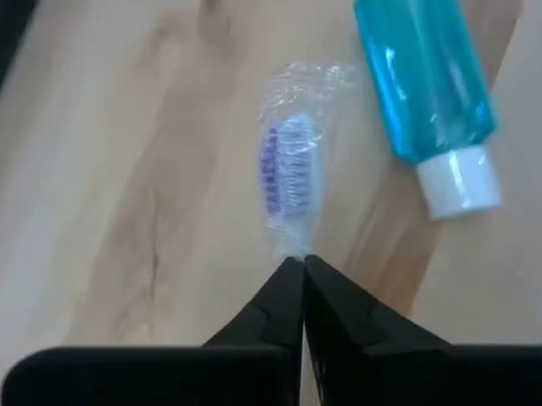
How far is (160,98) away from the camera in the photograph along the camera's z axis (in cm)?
16.8

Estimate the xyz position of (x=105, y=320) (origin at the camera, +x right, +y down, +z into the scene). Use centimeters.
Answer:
(-7.3, 5.2, 16.0)

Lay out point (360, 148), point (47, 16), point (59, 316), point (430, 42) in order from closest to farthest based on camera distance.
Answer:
point (430, 42) → point (360, 148) → point (59, 316) → point (47, 16)

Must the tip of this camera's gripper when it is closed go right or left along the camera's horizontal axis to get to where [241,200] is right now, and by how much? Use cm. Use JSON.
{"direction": "left", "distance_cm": 2.3}

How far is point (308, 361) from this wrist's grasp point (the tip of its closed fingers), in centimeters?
4.9

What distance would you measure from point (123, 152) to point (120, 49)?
0.171 feet

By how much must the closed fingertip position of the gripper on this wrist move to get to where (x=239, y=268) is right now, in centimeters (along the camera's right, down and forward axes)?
(-2.3, 0.7, 3.9)

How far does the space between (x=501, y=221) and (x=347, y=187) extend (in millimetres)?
56

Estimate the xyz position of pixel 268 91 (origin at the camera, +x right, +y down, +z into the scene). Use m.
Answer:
(-0.001, -0.047, 0.156)

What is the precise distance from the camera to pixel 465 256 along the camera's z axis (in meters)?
0.13

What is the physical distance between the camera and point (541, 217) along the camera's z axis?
12.6 centimetres

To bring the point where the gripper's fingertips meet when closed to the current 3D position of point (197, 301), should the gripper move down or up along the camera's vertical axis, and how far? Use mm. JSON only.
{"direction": "down", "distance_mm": 21}

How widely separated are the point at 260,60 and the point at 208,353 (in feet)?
0.48

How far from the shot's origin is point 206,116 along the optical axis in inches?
6.34

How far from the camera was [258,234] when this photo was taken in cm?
14.9

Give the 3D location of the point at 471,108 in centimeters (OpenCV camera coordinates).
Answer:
(6.4, -3.0, 11.7)

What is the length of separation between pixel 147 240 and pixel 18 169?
0.08 meters

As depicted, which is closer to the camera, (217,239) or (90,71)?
(217,239)

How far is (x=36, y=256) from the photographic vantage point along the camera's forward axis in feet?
0.56

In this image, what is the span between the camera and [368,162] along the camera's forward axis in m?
0.14

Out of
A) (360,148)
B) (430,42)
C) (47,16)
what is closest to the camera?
(430,42)

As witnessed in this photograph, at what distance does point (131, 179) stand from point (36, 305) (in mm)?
74

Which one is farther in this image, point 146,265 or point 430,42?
point 146,265

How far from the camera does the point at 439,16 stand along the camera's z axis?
0.12 m

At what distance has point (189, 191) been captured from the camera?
15.8 centimetres

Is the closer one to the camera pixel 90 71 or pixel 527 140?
pixel 527 140
